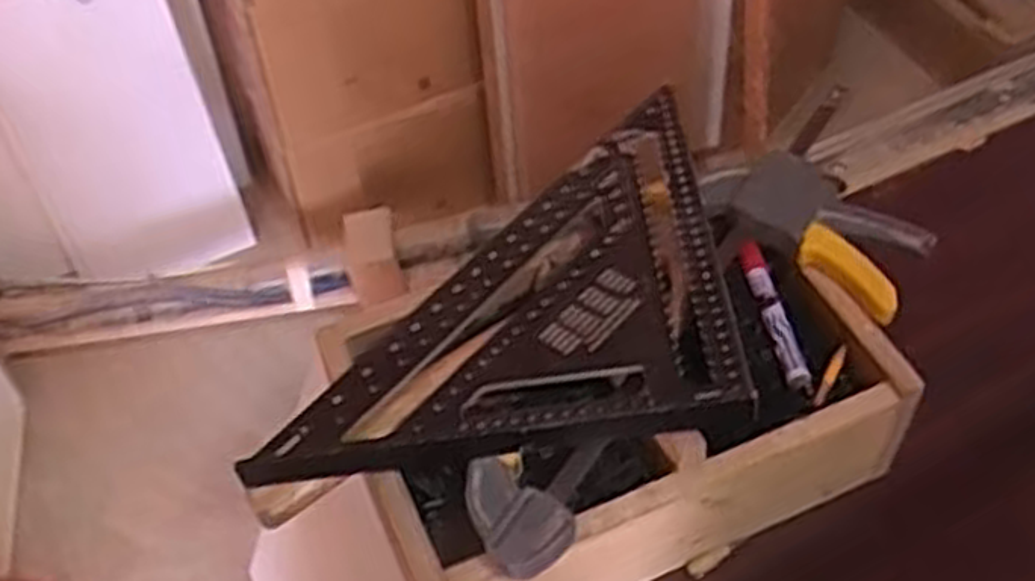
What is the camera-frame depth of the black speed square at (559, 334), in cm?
72.9
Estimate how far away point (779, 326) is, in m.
0.736
